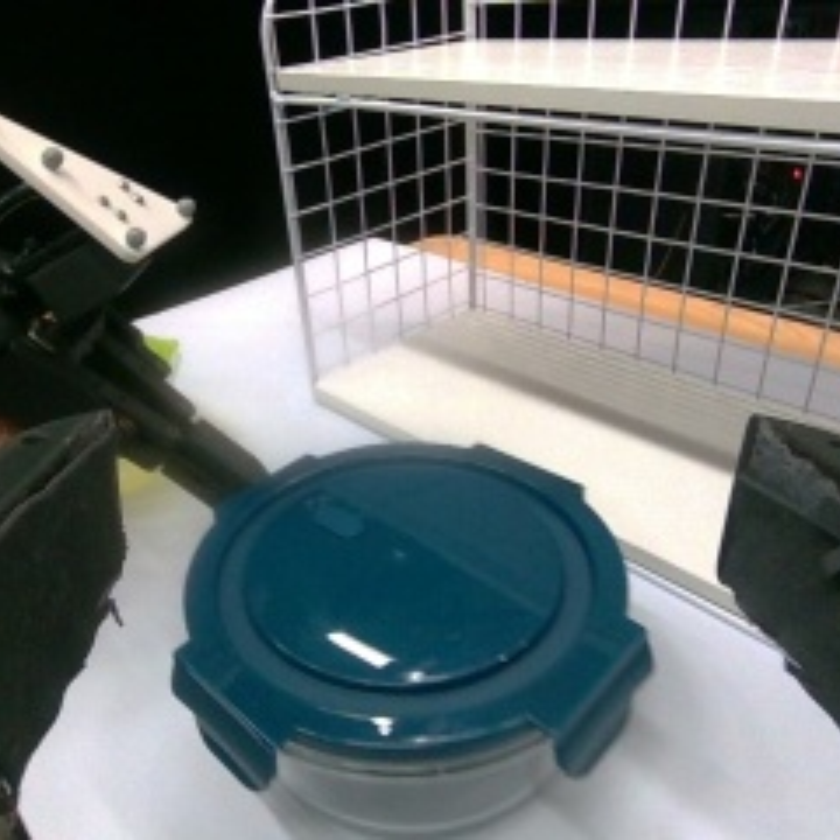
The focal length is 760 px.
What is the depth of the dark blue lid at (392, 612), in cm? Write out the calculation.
True size: about 13.7 cm
Opposite edges: (188, 621), (625, 602)
Apparent size = sqrt((625 - 188)^2 + (621 - 602)^2) = 437 px
Distance = focal length * true size / apparent size = 760 * 13.7 / 437 = 23.8 cm
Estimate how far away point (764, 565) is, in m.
0.087
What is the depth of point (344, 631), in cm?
23.3
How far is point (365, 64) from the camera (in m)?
0.395
